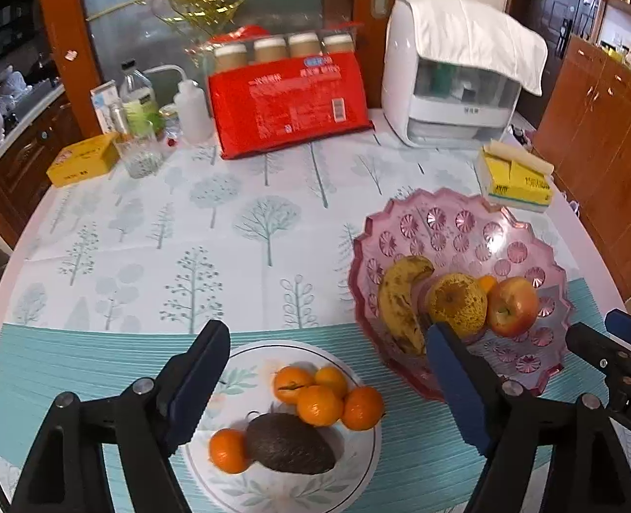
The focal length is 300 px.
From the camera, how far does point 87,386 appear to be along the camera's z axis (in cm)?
27.2

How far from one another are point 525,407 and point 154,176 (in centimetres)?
59.8

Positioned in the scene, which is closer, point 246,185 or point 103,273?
point 103,273

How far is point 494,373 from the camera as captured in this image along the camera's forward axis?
7.7 centimetres

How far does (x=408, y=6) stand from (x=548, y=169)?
36.1 centimetres

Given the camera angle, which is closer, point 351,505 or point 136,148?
point 351,505

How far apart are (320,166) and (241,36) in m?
0.278

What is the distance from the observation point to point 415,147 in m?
0.540

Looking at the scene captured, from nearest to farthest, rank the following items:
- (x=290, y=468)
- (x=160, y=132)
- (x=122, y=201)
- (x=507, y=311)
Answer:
(x=290, y=468) → (x=507, y=311) → (x=122, y=201) → (x=160, y=132)

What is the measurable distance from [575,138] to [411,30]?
6.176 feet

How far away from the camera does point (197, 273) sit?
374 millimetres

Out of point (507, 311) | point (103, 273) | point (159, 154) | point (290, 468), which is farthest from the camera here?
point (159, 154)

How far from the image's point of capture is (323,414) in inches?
9.15

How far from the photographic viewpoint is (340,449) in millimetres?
254

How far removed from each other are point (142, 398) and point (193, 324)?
284mm

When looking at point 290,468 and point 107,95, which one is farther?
point 107,95

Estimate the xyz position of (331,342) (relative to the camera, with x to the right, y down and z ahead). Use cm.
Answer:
(1.7, 9.4, 32.3)

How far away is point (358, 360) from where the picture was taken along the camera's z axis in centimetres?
31.0

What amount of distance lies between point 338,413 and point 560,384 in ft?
0.964

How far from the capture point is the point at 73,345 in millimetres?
301

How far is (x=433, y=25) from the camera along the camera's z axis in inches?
13.02

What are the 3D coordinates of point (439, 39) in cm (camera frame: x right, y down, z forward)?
(18.6, -32.5, 34.2)

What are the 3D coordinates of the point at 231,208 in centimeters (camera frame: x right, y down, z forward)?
(-12.7, -7.1, 44.2)
